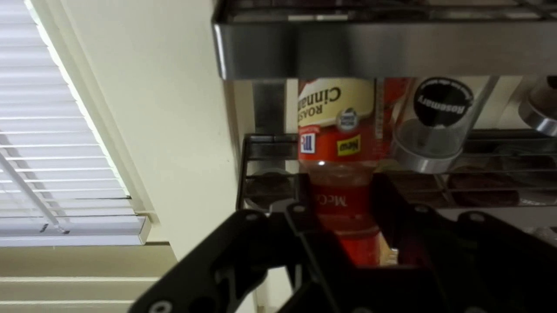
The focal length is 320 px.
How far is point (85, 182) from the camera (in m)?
0.450
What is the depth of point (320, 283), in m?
0.081
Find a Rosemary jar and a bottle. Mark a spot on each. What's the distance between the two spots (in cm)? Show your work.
Rosemary jar: at (435, 117), depth ≈ 17.9 cm
Bottle: at (337, 117), depth ≈ 15.0 cm
Gap across the image ≈ 6.0 cm
Depth gap = 17.9 − 15.0 = 2.9 cm
Straight-line distance = √(gap across the image² + depth gap²) = √(6.0² + 2.9²) = 6.7 cm
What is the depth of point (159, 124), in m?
0.242
